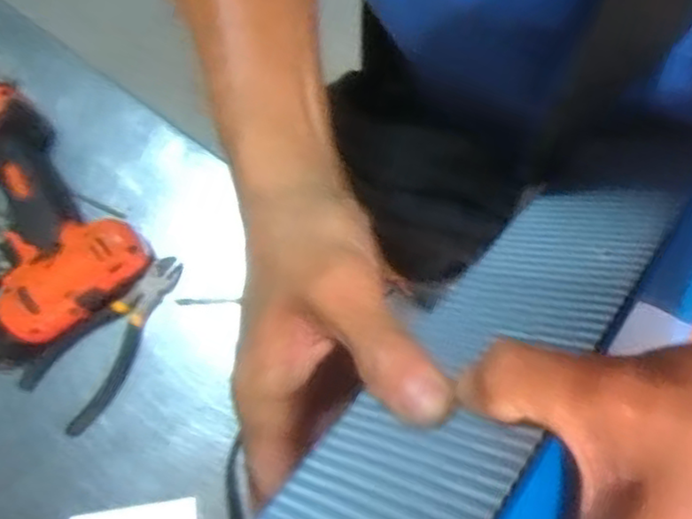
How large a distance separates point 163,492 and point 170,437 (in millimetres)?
42

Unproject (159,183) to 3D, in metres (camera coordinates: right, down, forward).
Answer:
(-0.158, -0.065, 0.596)

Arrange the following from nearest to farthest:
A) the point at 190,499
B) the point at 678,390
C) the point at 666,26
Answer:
the point at 678,390 < the point at 666,26 < the point at 190,499

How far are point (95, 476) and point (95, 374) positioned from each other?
3.10 inches

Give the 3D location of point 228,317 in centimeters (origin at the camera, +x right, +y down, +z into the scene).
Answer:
(-9.5, 4.8, 55.9)

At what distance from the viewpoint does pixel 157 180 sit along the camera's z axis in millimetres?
597

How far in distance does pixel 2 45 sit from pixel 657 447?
63.3cm

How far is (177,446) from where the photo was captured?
542mm

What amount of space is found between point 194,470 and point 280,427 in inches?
12.63

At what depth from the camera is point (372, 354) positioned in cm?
22.2

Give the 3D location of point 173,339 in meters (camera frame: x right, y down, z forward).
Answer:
(-0.138, 0.065, 0.556)

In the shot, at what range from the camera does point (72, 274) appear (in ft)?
1.759

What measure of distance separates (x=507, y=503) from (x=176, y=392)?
409 mm

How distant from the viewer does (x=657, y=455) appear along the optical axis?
0.182 m

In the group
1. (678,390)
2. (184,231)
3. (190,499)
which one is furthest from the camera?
(184,231)

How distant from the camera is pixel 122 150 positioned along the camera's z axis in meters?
0.603

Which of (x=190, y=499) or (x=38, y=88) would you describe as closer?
(x=190, y=499)

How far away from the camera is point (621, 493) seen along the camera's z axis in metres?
0.190

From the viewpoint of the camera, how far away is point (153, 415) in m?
0.547

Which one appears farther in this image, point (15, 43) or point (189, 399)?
point (15, 43)

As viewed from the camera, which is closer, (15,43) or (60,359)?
(60,359)

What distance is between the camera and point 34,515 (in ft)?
1.766

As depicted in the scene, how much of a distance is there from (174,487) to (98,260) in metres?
0.186
